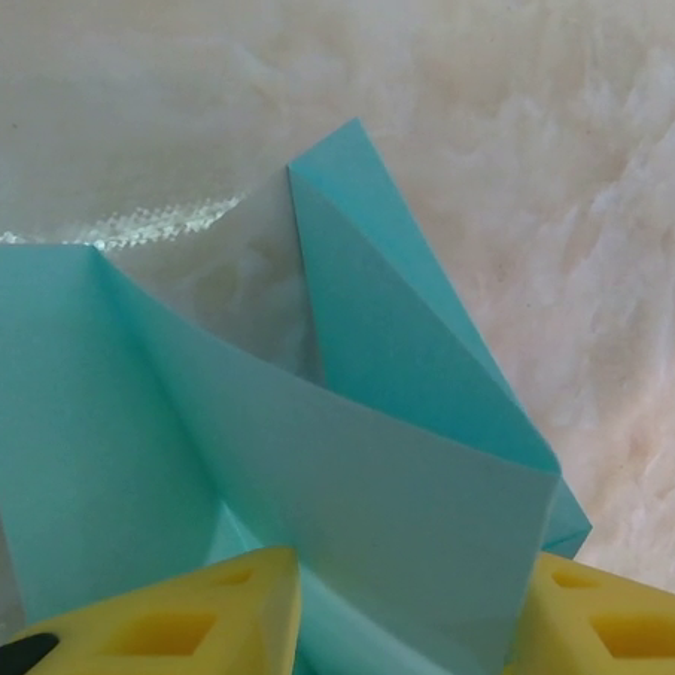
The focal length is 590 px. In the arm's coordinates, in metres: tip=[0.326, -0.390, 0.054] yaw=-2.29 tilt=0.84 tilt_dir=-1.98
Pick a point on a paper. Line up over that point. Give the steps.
Paper: pixel (155, 453)
Where the gripper would land: (403, 576)
Offset right in the image ≈ -0.022 m
Offset up in the image ≈ 0.018 m
Image right, in the arm's axes = (cos(yaw), sin(yaw)) = (cos(-2.29), sin(-2.29)) = (-0.659, -0.752)
Image up, in the arm's axes = (-sin(yaw), cos(yaw)) = (0.752, -0.659)
Move = offset right * image right + offset up * image up = -0.022 * (-0.659, -0.752) + 0.018 * (0.752, -0.659) = (0.028, 0.005) m
Goal = tip + move = (0.326, -0.390) + (0.028, 0.005) = (0.354, -0.385) m
Distance to move = sqrt(0.028^2 + 0.005^2) = 0.028 m
Already lined up (within 0.02 m)? 0.028 >= 0.02, so no
